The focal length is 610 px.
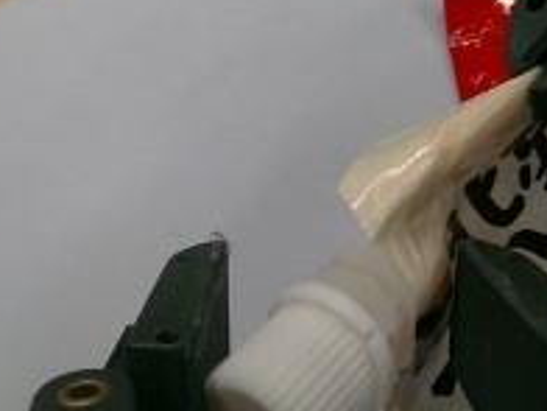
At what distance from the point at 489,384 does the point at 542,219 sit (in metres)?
0.049

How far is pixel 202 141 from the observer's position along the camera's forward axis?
1.013ft

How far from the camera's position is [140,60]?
358 mm

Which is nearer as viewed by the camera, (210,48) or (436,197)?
(436,197)

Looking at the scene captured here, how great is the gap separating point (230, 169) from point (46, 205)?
8.9 cm

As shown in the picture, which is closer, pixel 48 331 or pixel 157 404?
pixel 157 404

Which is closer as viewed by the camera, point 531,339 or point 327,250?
point 531,339

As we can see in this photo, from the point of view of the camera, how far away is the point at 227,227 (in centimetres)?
27.0

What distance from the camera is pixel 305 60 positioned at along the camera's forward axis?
1.132 ft

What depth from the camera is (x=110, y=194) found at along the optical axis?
290mm

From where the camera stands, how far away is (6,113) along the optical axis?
0.337 meters

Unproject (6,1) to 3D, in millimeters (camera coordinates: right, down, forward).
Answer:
(-177, -135, 415)

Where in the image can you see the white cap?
(302,387)

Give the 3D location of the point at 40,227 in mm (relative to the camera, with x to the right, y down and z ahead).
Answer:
(-107, 11, 280)

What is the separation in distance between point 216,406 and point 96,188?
233 millimetres

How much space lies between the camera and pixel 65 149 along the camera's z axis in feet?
1.029

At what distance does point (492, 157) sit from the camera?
0.104 meters

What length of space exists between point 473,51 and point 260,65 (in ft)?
0.377
